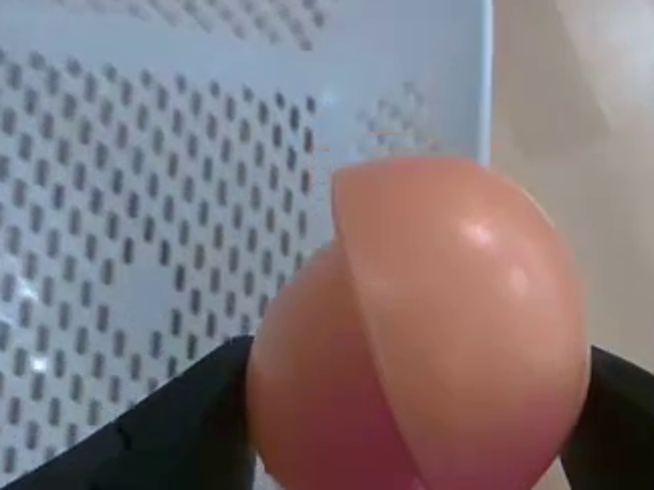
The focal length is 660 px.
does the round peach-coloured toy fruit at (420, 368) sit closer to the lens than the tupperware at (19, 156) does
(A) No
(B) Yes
B
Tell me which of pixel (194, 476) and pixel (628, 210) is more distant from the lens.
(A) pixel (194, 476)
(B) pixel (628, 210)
B
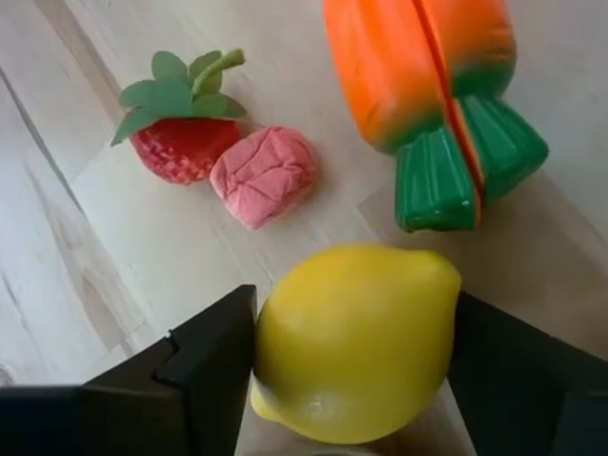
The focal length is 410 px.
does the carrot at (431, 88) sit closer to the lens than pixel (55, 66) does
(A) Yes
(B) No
A
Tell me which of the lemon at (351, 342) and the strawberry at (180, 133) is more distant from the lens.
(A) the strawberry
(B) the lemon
A
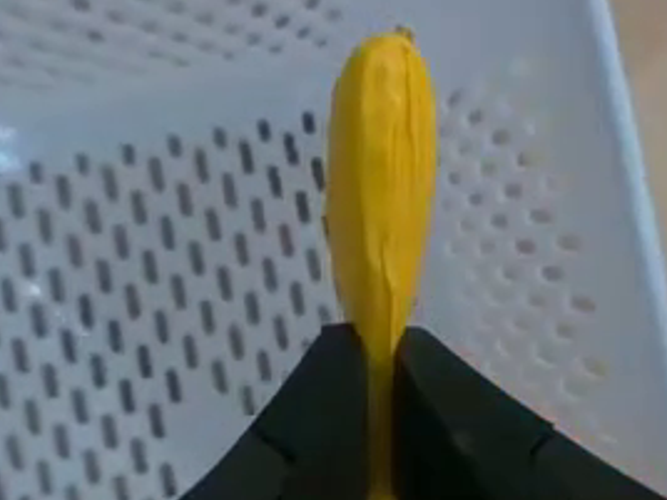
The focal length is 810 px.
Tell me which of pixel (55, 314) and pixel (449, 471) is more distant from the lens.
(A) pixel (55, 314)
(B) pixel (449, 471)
A
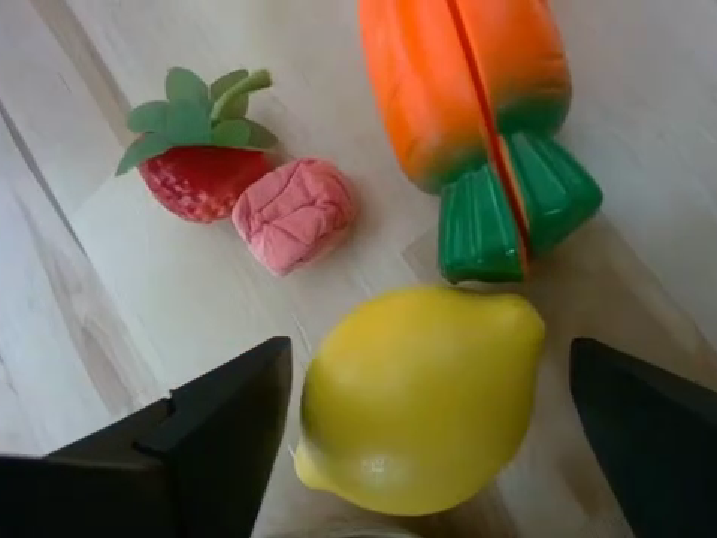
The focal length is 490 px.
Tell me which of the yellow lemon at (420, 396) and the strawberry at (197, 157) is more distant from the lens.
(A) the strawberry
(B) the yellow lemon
A
